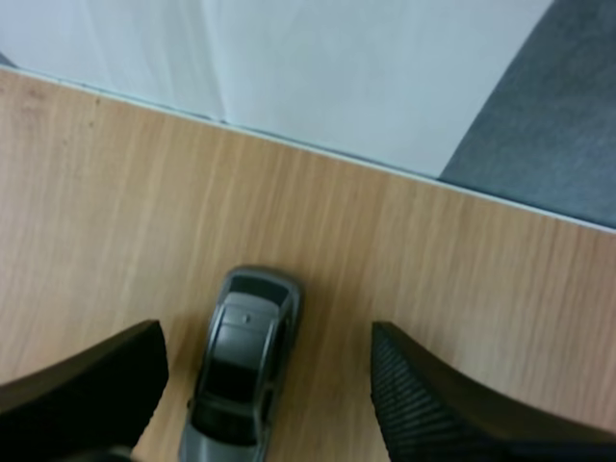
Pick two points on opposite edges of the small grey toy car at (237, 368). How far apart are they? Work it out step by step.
Real size: about 2.3 cm
Endpoints: (203, 360), (282, 380)
Apparent size = sqrt((282 - 203)^2 + (380 - 360)^2) = 81 px
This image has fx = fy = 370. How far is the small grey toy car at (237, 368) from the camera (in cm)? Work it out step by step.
Depth = focal length * real size / apparent size = 370 * 2.3 / 81 = 10.5 cm
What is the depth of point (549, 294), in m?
0.11
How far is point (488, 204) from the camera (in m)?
0.11
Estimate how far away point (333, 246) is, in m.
0.12
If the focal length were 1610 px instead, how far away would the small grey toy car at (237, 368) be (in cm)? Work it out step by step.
Depth = focal length * real size / apparent size = 1610 * 2.3 / 81 = 45.7 cm
